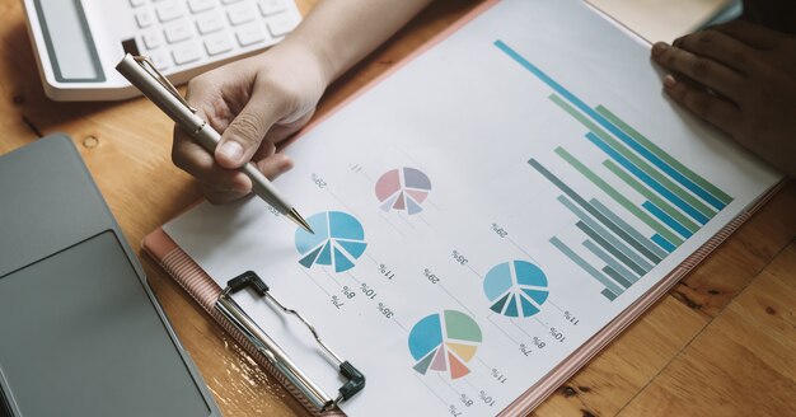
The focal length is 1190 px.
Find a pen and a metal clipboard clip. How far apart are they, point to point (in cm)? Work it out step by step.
Pen: pixel (197, 127), depth: about 63.2 cm
Metal clipboard clip: pixel (277, 350), depth: about 60.3 cm
Gap in the image plane: about 12.3 cm
Depth gap = 63.2 - 60.3 = 2.9 cm
Distance = sqrt(gap in the image plane^2 + depth gap^2) = sqrt(12.3^2 + 2.9^2) = 12.6 cm
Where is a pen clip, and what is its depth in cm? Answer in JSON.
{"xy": [162, 79], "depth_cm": 63.6}
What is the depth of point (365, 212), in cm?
65.0
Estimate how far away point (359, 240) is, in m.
0.641
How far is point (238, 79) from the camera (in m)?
0.667
